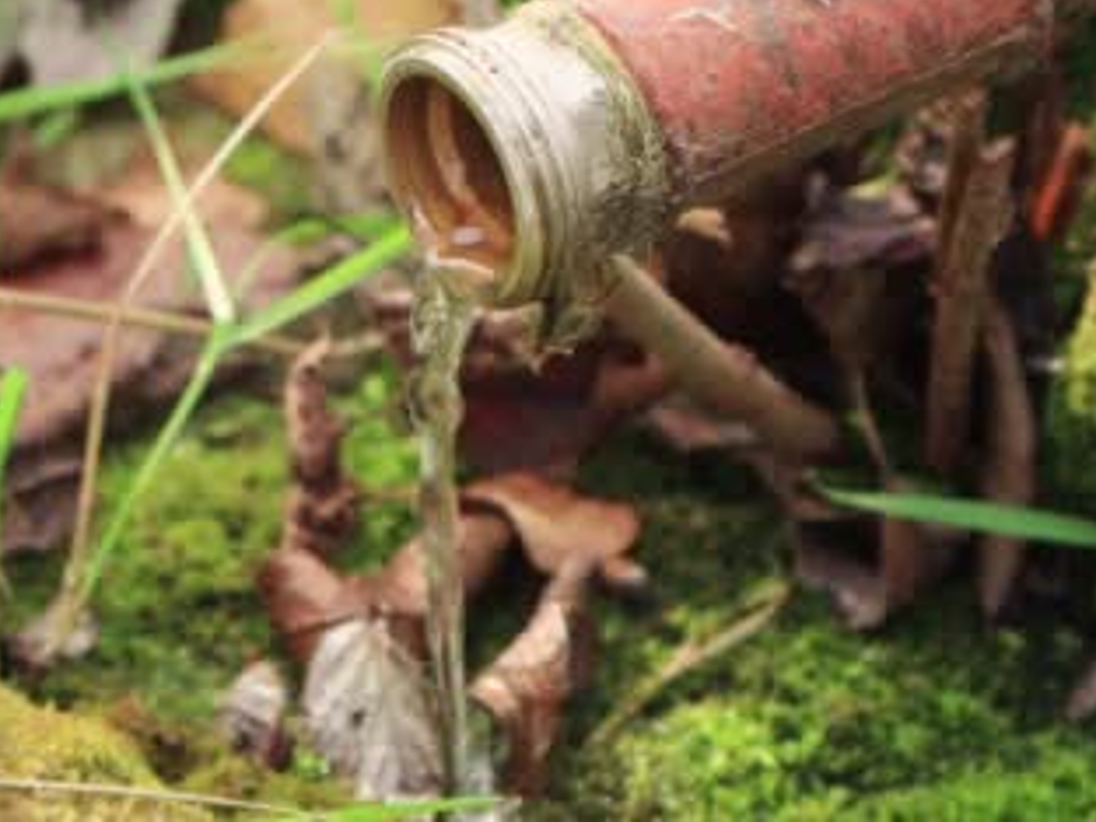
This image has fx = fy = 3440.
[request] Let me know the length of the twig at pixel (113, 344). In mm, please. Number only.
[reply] 115
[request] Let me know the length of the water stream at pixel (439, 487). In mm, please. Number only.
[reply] 88
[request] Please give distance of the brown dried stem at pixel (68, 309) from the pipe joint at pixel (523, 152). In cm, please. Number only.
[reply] 17.7
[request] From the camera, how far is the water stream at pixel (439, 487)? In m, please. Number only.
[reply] 0.570
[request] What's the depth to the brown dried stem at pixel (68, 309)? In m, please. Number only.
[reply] 0.642
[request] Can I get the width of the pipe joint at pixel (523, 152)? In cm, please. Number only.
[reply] 4.2
